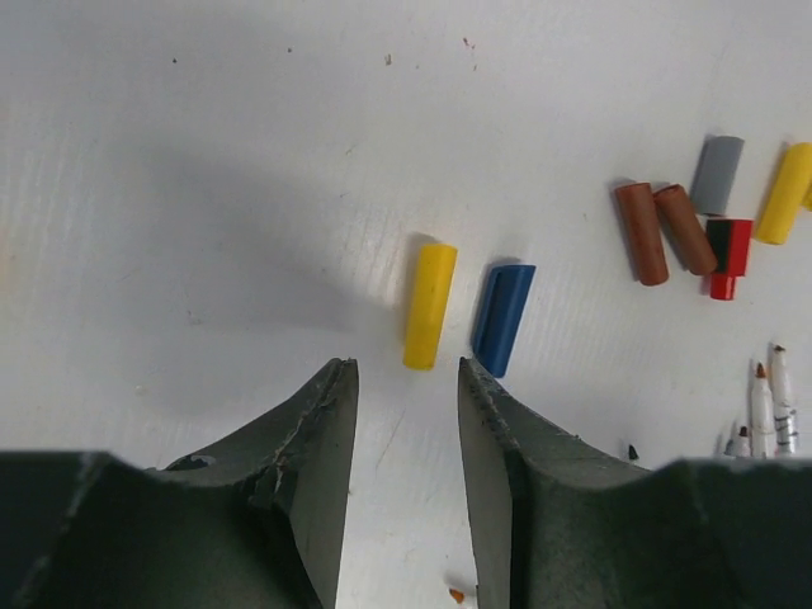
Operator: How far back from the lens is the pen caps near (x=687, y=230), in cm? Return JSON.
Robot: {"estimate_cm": 19.2}
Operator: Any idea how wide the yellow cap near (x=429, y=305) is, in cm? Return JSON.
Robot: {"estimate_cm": 1.2}
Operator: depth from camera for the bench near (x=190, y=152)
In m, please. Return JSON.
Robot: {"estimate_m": 0.139}
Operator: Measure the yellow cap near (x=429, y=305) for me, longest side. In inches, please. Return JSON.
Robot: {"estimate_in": 1.7}
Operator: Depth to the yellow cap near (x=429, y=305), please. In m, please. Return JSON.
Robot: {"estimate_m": 0.161}
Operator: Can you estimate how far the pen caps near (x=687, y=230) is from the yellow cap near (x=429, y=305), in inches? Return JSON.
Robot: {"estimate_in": 4.3}
